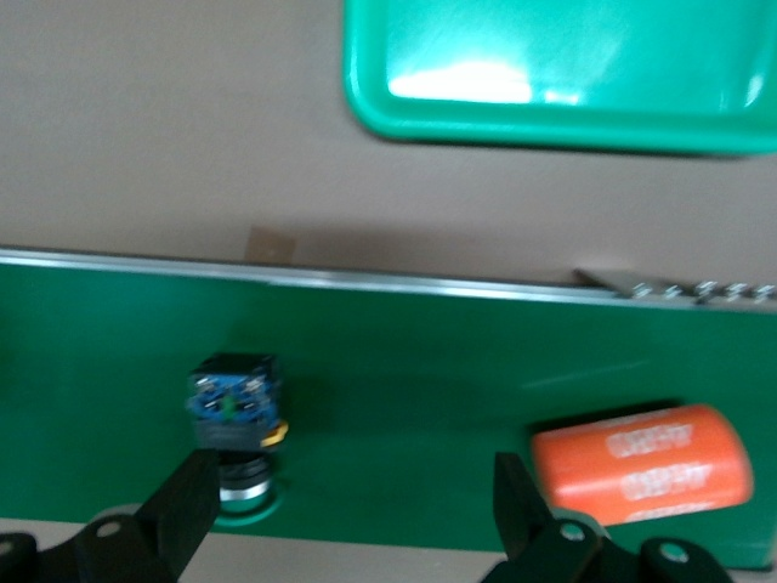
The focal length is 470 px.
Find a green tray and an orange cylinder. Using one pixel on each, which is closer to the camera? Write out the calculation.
Green tray: at (559, 72), depth ≈ 26.2 cm
Orange cylinder: at (639, 468), depth ≈ 21.7 cm
Depths: 21.7 < 26.2
Closer to the camera: orange cylinder
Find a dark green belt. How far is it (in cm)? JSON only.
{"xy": [426, 352], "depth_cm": 23.0}
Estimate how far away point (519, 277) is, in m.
0.29
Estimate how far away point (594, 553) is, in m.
0.10
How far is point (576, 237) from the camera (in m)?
0.28
